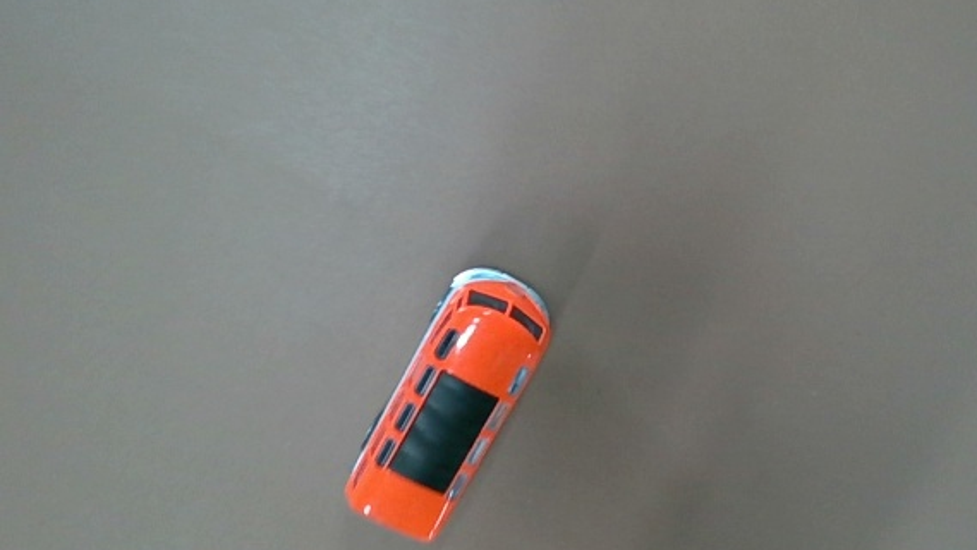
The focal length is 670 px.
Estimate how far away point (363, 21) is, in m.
0.294
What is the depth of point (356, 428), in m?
0.332
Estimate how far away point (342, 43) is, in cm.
29.5
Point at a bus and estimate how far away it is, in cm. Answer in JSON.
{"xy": [452, 428], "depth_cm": 28.7}
